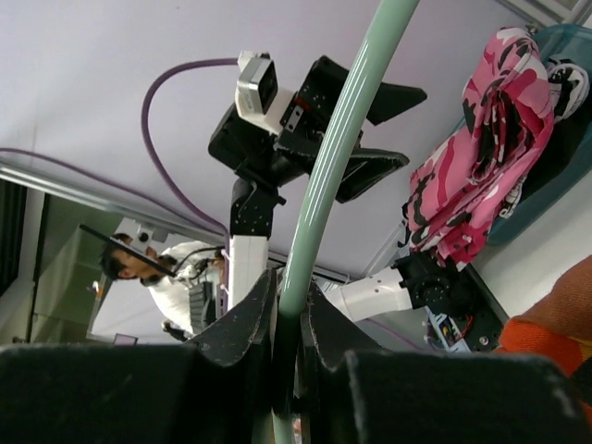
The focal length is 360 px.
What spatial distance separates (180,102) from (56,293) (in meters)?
4.105

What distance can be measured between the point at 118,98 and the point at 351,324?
0.758 metres

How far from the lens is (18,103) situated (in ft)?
2.260

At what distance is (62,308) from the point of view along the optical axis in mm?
4033

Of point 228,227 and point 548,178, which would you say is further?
point 228,227

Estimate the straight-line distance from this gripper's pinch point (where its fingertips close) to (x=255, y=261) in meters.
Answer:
0.376

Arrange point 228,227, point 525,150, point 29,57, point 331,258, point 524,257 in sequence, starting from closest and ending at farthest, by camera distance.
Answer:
point 525,150 < point 524,257 < point 29,57 < point 228,227 < point 331,258

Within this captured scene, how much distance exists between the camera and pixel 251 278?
0.538m

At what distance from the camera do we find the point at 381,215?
0.904 m

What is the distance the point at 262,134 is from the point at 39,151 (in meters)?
0.583

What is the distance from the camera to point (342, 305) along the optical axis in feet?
2.065

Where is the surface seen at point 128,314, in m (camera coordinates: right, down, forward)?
(-1.593, 0.843, 3.418)

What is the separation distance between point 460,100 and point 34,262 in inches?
164.98

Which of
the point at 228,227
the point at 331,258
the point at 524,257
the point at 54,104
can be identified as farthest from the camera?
the point at 331,258

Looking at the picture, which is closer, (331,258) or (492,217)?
(492,217)

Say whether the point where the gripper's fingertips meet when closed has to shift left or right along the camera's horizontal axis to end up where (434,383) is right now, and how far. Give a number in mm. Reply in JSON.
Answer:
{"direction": "right", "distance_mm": 16}

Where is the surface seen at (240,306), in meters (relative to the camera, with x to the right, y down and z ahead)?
(-0.015, 0.023, 0.101)

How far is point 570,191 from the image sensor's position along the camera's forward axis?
1.782 feet

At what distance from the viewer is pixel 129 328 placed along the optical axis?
352.2cm

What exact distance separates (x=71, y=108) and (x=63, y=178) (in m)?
0.165

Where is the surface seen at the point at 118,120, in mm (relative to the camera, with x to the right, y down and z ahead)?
(-356, -210, 724)

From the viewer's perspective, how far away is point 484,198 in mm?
501

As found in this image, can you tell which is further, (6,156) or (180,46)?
(6,156)

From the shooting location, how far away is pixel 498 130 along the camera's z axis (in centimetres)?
47.0

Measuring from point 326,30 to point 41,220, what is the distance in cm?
367.0

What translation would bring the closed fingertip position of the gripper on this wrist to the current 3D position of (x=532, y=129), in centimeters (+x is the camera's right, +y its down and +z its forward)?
(28.9, -13.6, 28.4)

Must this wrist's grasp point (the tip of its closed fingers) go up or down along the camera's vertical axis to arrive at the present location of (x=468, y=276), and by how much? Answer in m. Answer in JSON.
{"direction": "down", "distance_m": 0.073}
